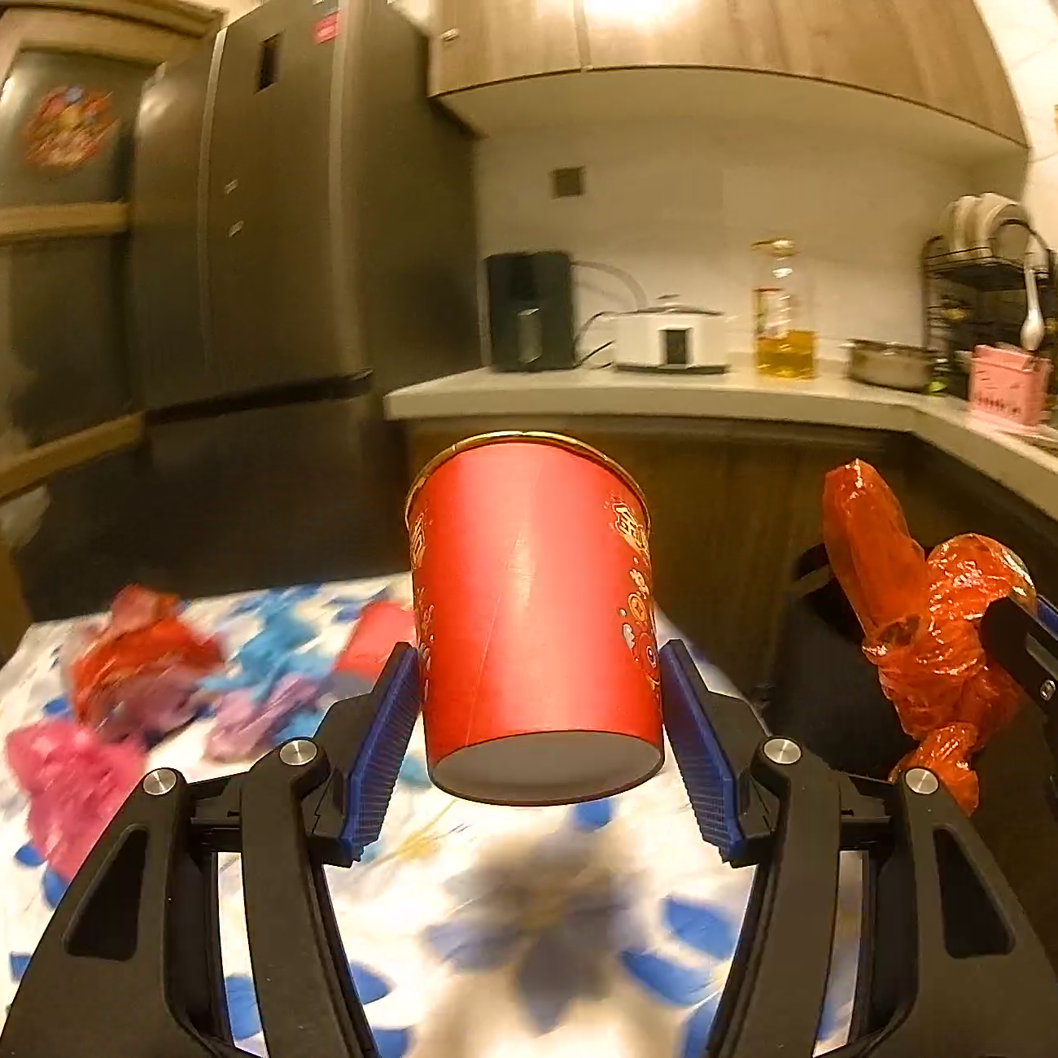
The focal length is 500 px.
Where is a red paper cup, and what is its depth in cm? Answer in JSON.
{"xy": [534, 618], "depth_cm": 9.9}
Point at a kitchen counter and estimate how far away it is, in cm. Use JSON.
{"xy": [704, 395], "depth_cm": 78.7}
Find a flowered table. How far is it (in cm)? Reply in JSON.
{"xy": [543, 919], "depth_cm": 18.8}
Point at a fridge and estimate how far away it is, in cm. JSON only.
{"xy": [257, 245], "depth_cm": 72.9}
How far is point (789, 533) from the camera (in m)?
0.849
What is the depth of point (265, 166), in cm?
66.1
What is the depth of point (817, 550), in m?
0.390
